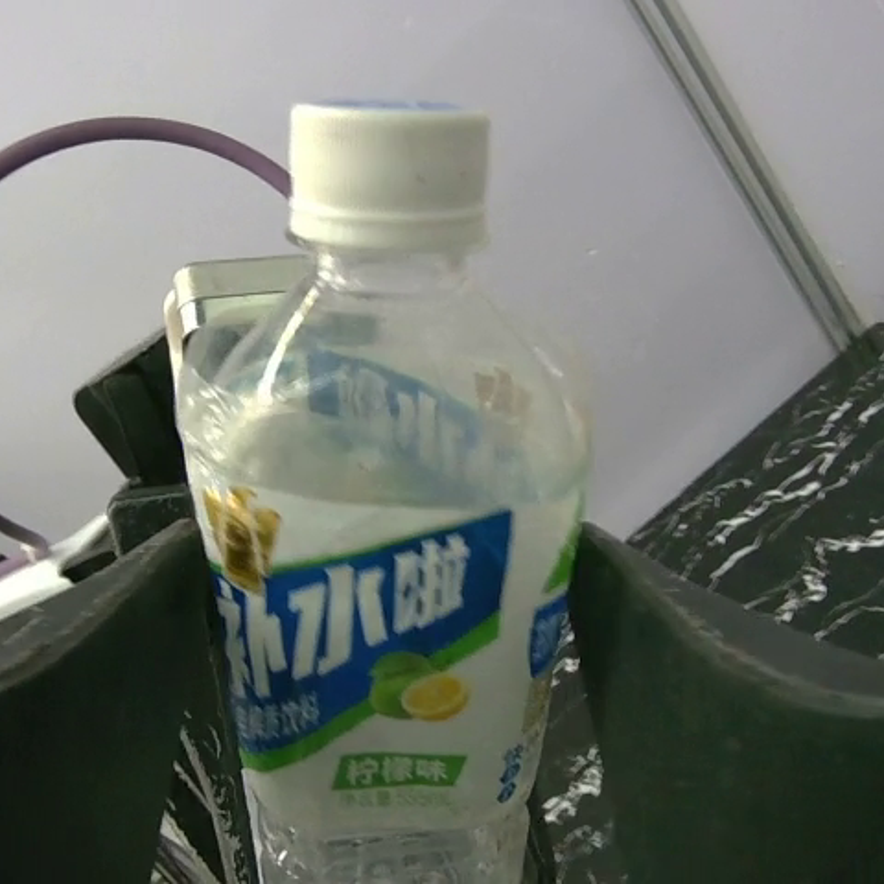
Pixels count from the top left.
Operator: In 3D, how far are the fingertips from the bottle at pixel (387,450) in millimetres? No need to be exact.
Robot: about 50 millimeters
